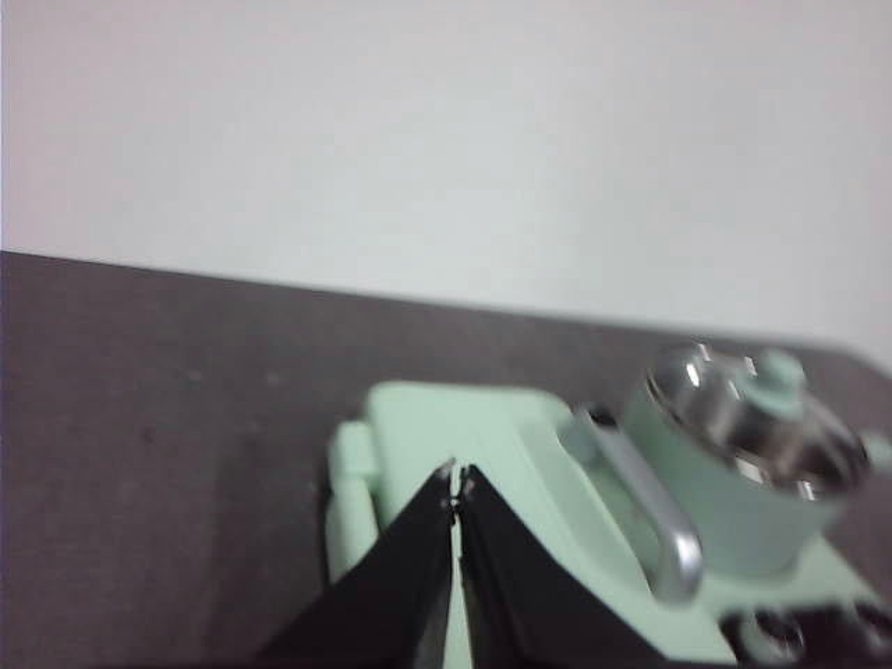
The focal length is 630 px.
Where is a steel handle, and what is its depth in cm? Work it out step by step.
Pixel: (593, 438)
Endpoints: (582, 409), (694, 594)
Size in the image = √((694 − 582)² + (594 − 409)²) = 216 px
Physical size ≈ 13.3 cm
Distance from the camera = focal length × physical size / size in the image = 630 × 13.3 / 216 = 38.8 cm
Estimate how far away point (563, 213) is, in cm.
79.6
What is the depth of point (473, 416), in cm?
45.4
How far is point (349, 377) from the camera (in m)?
0.607
